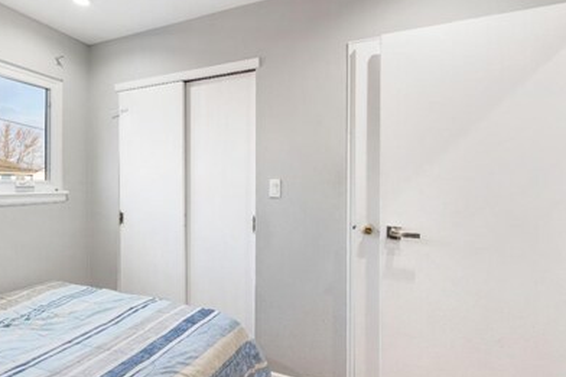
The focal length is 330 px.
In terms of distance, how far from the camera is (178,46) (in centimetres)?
237

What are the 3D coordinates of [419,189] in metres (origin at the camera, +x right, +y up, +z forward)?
(0.65, 0.00, 1.79)

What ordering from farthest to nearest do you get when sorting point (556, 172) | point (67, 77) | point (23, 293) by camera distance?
point (67, 77) > point (23, 293) > point (556, 172)

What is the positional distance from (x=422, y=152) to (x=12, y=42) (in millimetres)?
2713

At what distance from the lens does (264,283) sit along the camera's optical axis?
2223mm

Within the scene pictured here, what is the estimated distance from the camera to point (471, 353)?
1.74m

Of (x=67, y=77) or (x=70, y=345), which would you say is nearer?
(x=70, y=345)

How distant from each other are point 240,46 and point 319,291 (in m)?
1.68

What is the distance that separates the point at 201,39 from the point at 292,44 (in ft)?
2.25

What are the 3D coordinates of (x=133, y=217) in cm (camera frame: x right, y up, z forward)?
(-125, -24, 256)

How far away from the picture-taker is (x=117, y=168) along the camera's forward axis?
8.55 feet

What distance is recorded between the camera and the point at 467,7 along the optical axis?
1879 mm

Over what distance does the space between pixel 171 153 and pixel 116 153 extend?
1.90 ft

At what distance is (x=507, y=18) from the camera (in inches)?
65.8

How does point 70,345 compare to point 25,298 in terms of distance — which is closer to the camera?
point 70,345

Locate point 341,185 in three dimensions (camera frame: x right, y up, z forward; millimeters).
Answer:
(317, 20, 2058)

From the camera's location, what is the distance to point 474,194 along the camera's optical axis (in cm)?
173

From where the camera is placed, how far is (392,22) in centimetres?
198

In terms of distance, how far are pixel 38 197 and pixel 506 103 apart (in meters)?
2.90

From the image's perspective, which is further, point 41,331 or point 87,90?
point 87,90

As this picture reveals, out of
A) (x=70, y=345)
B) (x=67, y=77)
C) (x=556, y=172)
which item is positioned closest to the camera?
(x=70, y=345)

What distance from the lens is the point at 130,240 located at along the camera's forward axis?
101 inches

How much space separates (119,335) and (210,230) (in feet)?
3.45
